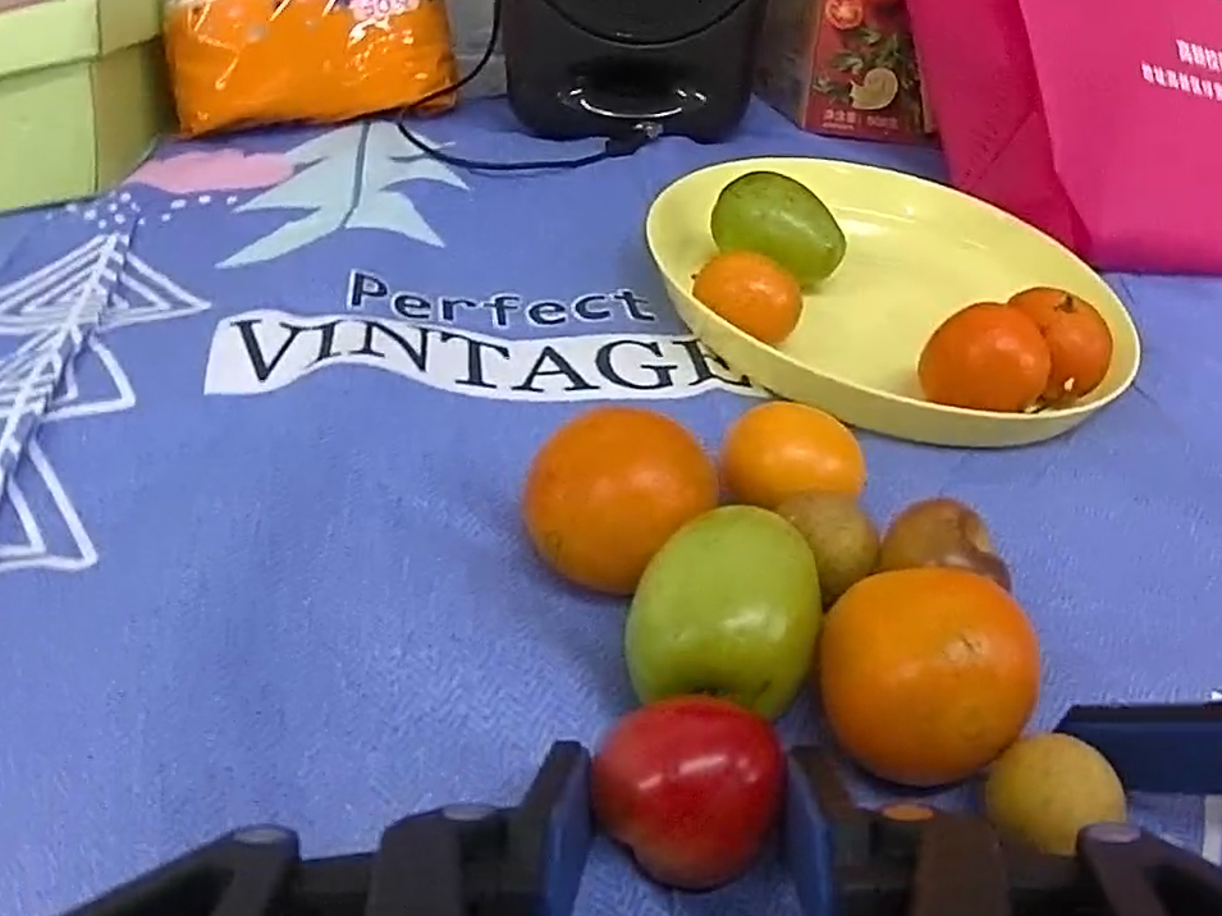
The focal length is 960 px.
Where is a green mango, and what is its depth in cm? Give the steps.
Position in the image: (724, 615)
Opposite edges: (634, 597), (821, 619)
Apparent span = sqrt((821 - 634)^2 + (619 - 597)^2) = 188 px
Physical span: about 3.6 cm
Distance = focal length * physical span / apparent span = 960 * 3.6 / 188 = 18.4 cm
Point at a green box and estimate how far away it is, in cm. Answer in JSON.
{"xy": [27, 108], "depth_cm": 30.9}
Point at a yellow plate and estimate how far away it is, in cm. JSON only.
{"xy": [930, 252], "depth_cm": 38.2}
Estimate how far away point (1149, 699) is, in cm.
20.2
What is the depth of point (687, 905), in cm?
15.3
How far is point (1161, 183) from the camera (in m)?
0.39
